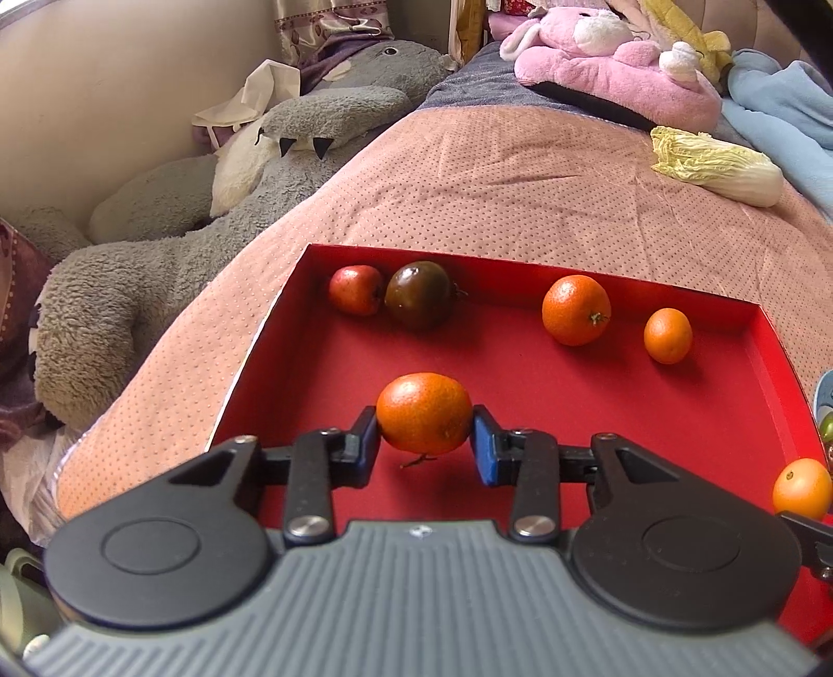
> If a cursor moved straight across the picture from left to right, would it pass the pink plush near <582, 50> before the red apple?
No
> To make the red apple as far from the camera as the pink plush near <582, 50>, which way would the red apple need to move, toward the camera or away from the camera?
Away from the camera
> Would it be wrong to say the grey plush near <111, 299> is in the right half of the picture?
Yes
> From the camera's view, can you rule out the grey plush near <111, 299> being to the left of the red apple?
No
> If someone blew on the pink plush near <582, 50> from the side facing away from the middle of the photo, which way would it drift in the image, left or right?
Left
